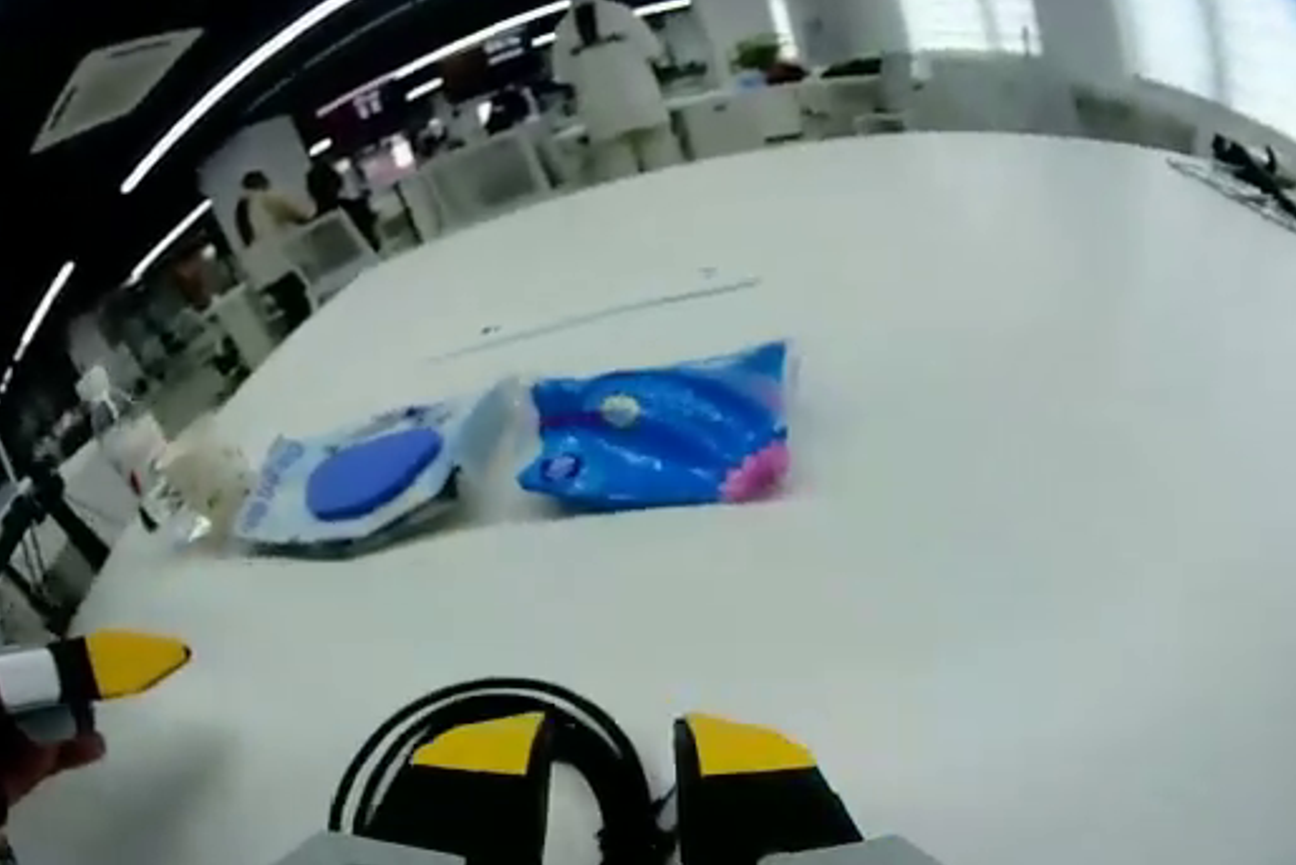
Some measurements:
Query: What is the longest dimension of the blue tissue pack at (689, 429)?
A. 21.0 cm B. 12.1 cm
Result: B
